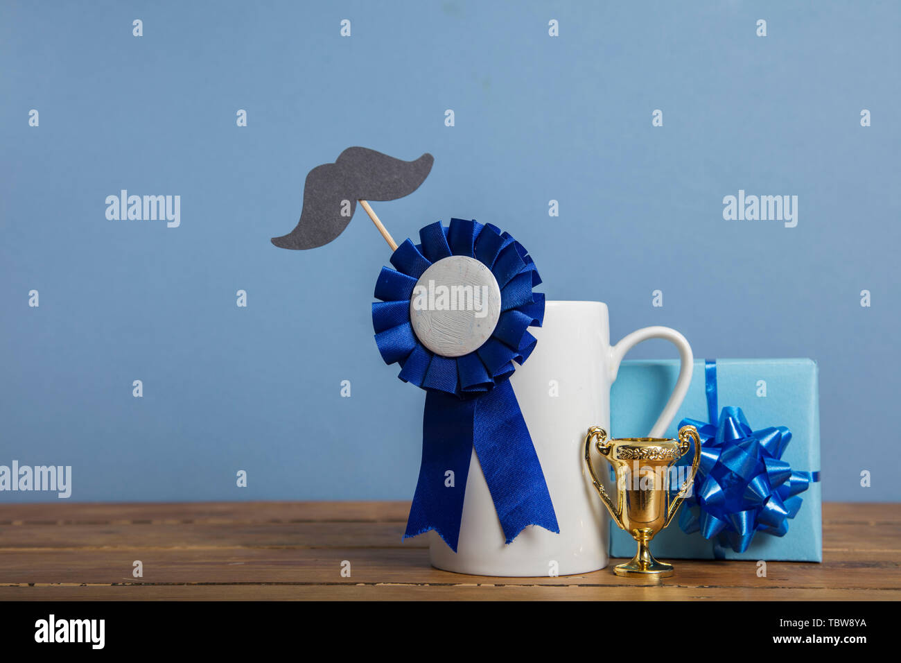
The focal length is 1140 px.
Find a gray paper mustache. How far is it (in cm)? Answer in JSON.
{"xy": [350, 188], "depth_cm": 62.1}
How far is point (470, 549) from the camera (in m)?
0.564
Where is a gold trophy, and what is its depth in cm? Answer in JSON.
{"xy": [642, 489], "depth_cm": 55.8}
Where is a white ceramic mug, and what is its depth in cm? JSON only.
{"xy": [558, 444], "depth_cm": 56.4}
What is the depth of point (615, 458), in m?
0.560
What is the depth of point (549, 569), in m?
0.558
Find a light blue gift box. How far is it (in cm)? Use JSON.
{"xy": [759, 413], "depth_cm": 60.6}
